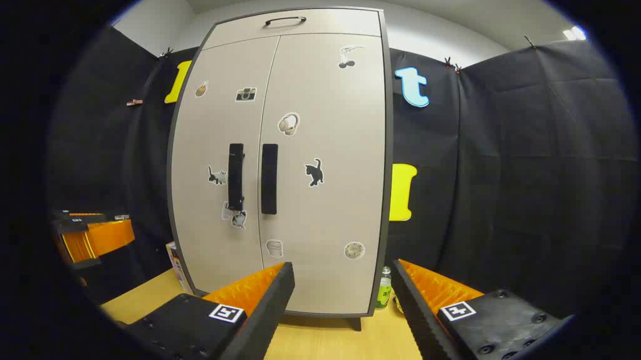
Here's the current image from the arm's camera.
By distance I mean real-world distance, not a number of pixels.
1. How far do you reckon point [242, 129] is from point [319, 123]?
The Euclidean distance from point [242, 129] to point [319, 123] measures 16.7 centimetres.
2. Which one is farther, camera-wise: point [239, 310] or point [319, 123]?
In terms of distance to the camera, between point [239, 310] and point [319, 123] the larger belongs to point [319, 123].
3. How distant is point [378, 143] from point [428, 202]?
Between point [428, 202] and point [378, 143], the distance is 76.5 centimetres.
4. I need to know: is point [292, 251] nearer the camera than point [428, 202] is? Return a boolean.
True
